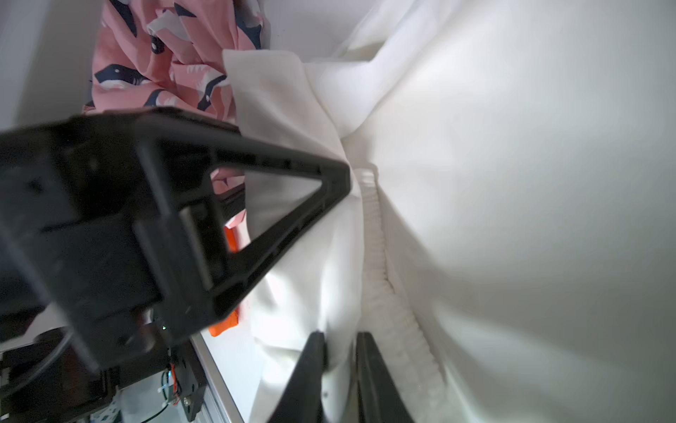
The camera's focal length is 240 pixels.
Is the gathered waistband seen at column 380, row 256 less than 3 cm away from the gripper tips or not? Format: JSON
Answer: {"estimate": false}
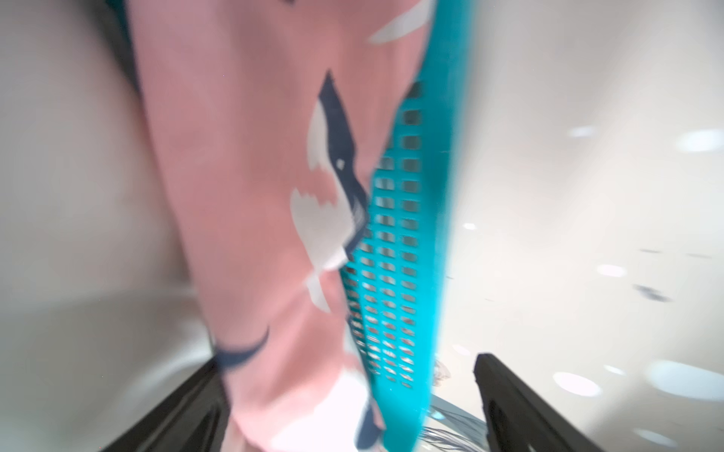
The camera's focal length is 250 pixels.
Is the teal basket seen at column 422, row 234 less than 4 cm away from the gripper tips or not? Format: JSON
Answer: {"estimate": false}
